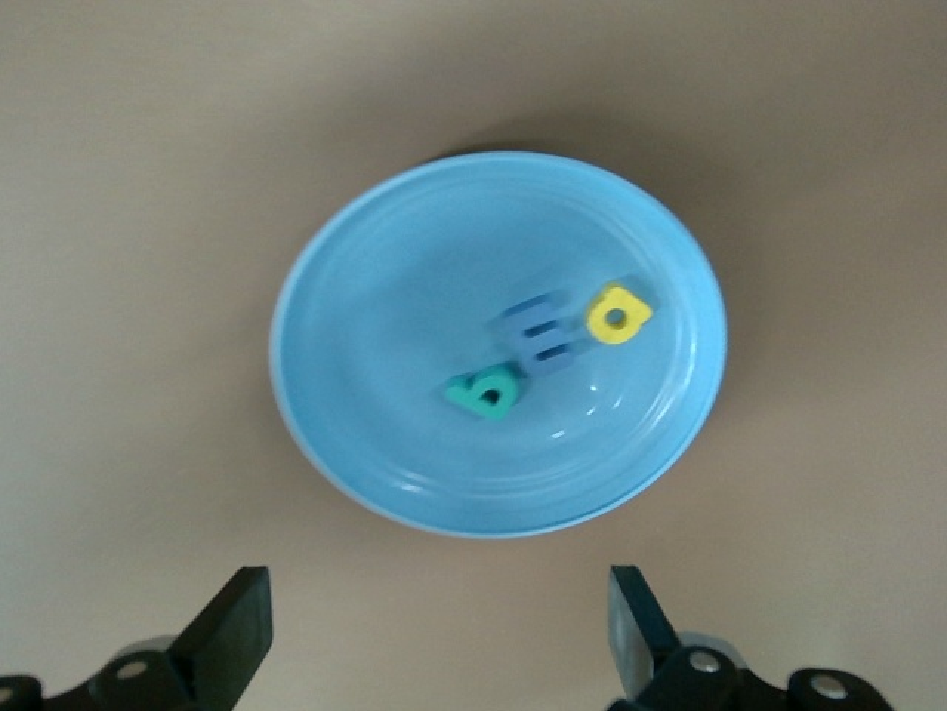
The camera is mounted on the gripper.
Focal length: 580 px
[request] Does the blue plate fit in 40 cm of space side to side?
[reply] Yes.
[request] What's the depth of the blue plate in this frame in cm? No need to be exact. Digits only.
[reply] 26
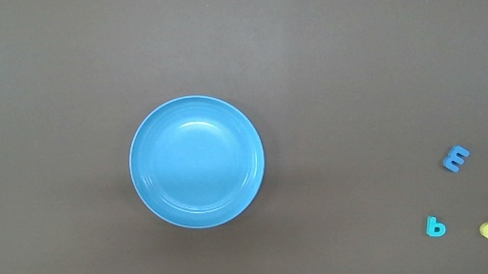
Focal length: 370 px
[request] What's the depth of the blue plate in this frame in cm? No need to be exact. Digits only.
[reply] 56
